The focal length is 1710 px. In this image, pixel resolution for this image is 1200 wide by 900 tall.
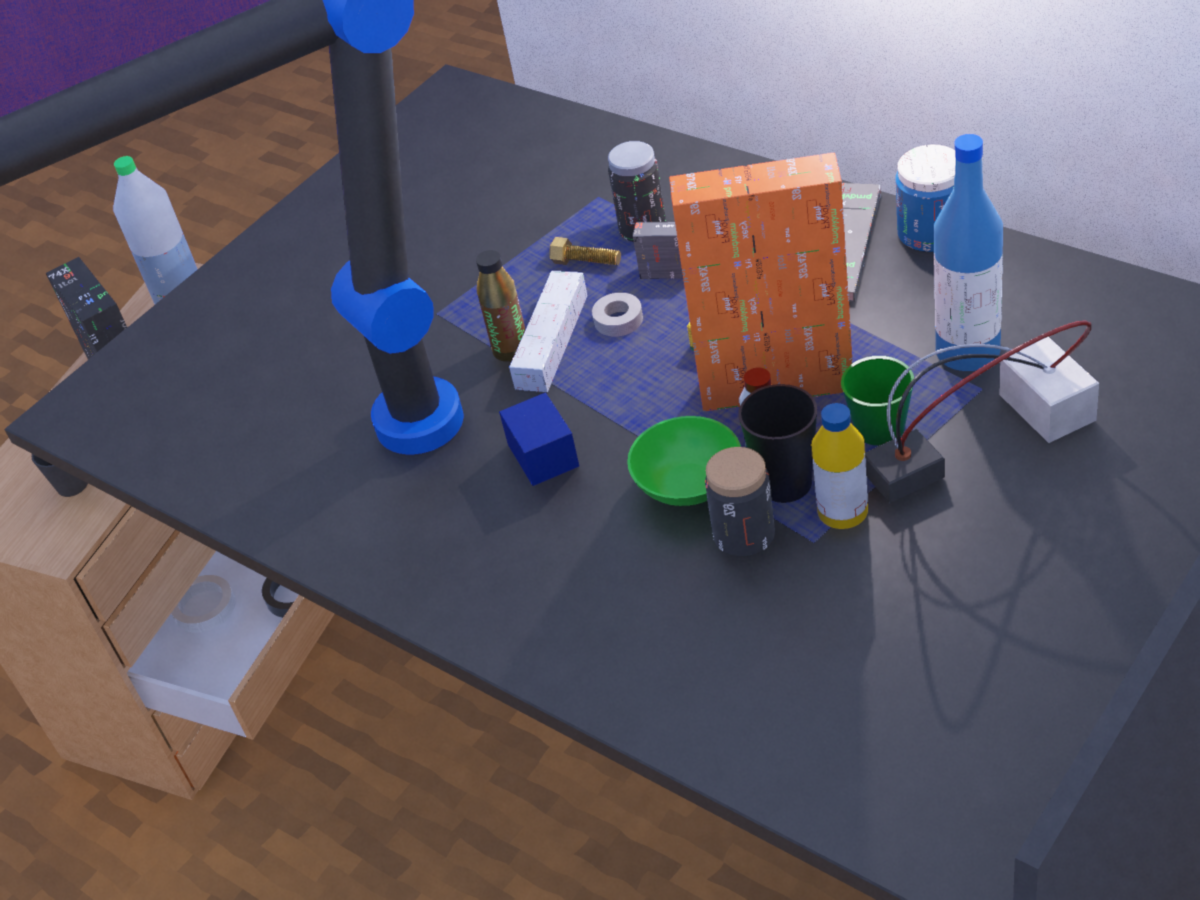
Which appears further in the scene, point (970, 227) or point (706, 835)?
point (706, 835)

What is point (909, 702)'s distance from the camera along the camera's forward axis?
5.574 ft

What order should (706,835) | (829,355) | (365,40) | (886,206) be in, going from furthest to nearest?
(706,835)
(886,206)
(829,355)
(365,40)

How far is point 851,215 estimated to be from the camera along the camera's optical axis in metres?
2.224

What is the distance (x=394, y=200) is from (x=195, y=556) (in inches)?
43.23

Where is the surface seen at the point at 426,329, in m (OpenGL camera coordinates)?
(-0.199, 0.138, -1.955)

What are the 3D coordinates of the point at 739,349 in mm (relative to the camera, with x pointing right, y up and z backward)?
(161, 116, -1964)

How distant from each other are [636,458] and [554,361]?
224 millimetres

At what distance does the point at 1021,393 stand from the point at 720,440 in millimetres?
343

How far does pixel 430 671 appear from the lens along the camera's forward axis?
301.9 centimetres

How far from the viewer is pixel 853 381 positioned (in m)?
1.949

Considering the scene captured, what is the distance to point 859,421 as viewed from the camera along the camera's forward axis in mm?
1928

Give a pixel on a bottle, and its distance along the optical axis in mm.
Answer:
(968, 263), 1900 mm

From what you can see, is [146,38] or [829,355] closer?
[829,355]

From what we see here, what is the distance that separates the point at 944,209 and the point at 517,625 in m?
0.659

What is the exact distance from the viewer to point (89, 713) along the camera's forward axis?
9.226 feet

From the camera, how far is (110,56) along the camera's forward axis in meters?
4.543

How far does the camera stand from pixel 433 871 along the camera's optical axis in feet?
8.960

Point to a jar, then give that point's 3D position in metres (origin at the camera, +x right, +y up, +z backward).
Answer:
(922,193), at (0.399, 0.318, -2.111)
